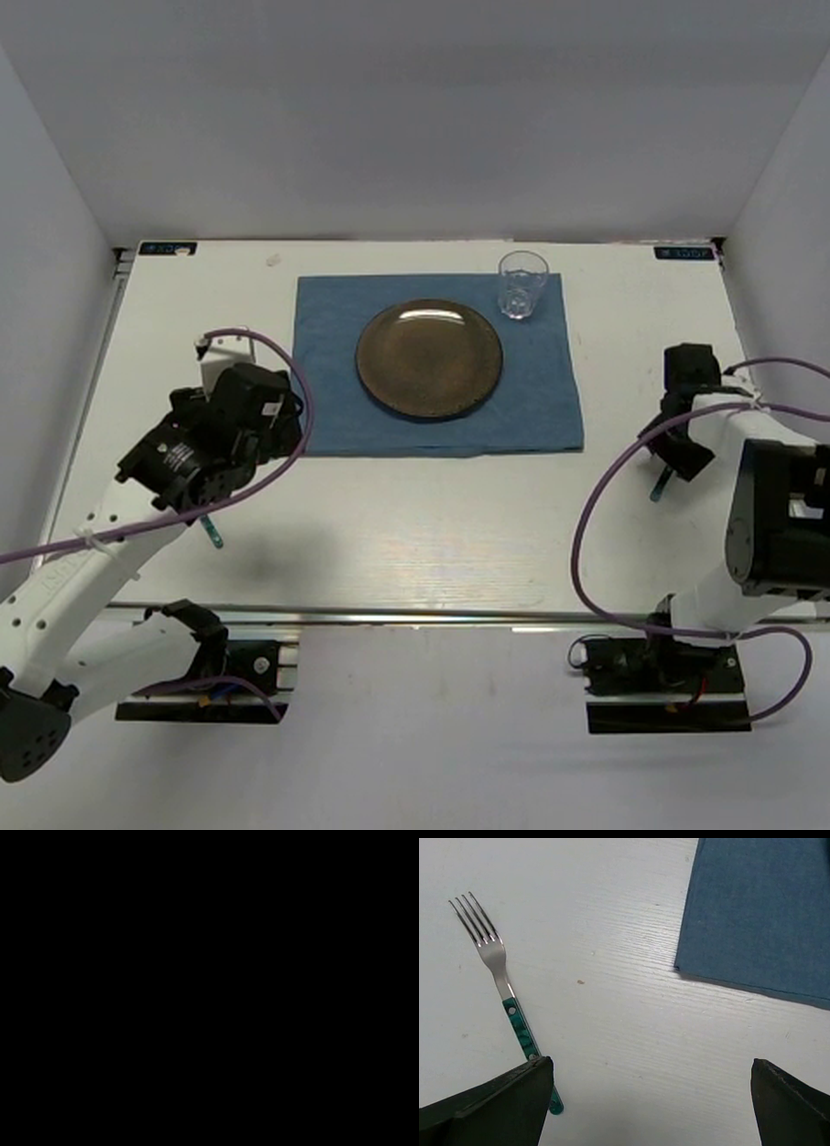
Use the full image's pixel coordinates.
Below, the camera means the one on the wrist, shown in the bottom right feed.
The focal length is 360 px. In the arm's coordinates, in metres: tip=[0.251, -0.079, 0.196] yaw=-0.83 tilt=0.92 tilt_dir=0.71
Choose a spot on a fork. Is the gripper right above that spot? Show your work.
Fork: pixel (506, 999)
Spot straight below the gripper: (649, 1051)
Error right in the picture ≈ -0.133 m
Error up in the picture ≈ 0.047 m
Picture right, in the arm's axes = (cos(yaw), sin(yaw)) = (cos(-0.83), sin(-0.83)) = (0.675, -0.738)
Picture up, in the arm's axes = (-sin(yaw), cos(yaw)) = (0.738, 0.675)
Move = error right × picture right + error up × picture up = -0.133 × (0.675, -0.738) + 0.047 × (0.738, 0.675) = (-0.055, 0.130) m
Goal = tip + move = (0.251, -0.079) + (-0.055, 0.130) = (0.196, 0.051) m
Length of the move = √((-0.055)² + 0.130²) = 0.141 m
Lined up (within 0.02 m)? 0.141 ≥ 0.02, so no
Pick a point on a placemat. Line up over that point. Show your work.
Placemat: pixel (780, 931)
Spot straight below the gripper: (649, 1051)
Error right in the picture ≈ 0.120 m
Error up in the picture ≈ 0.112 m
Picture right, in the arm's axes = (cos(yaw), sin(yaw)) = (cos(-0.83), sin(-0.83)) = (0.675, -0.738)
Picture up, in the arm's axes = (-sin(yaw), cos(yaw)) = (0.738, 0.675)
Move = error right × picture right + error up × picture up = 0.120 × (0.675, -0.738) + 0.112 × (0.738, 0.675) = (0.164, -0.013) m
Goal = tip + move = (0.251, -0.079) + (0.164, -0.013) = (0.415, -0.092) m
Length of the move = √(0.164² + (-0.013)²) = 0.165 m
Lined up before moving (within 0.02 m)? 0.165 ≥ 0.02, so no
